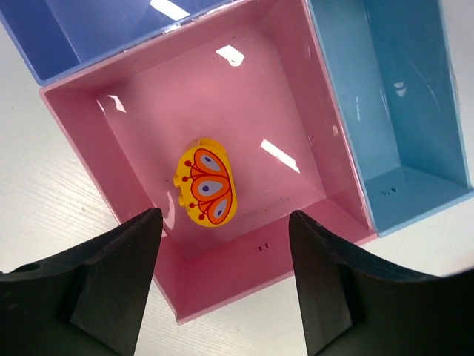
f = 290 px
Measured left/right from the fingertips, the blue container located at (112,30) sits 3.3in left.
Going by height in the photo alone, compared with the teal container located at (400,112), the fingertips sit lower.
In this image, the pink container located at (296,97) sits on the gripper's right.
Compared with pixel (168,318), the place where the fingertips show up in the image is higher.
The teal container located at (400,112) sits 7.0in from the gripper's fingertips.
